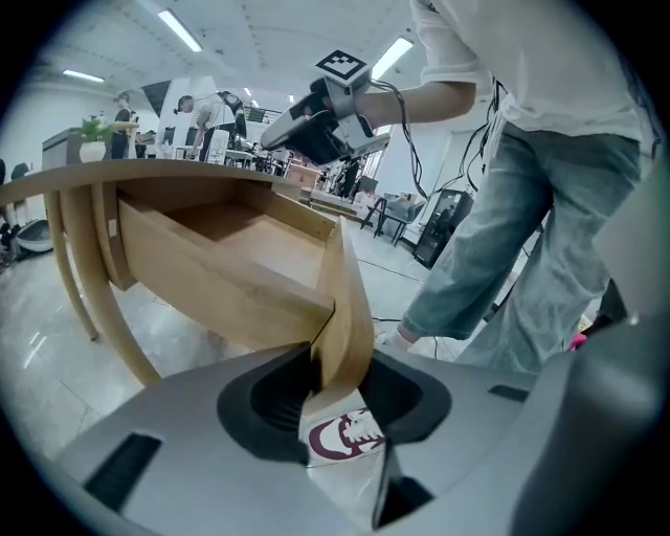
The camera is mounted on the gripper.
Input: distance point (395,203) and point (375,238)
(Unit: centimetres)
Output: 78.2 centimetres
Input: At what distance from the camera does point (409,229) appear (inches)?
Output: 125.9 inches
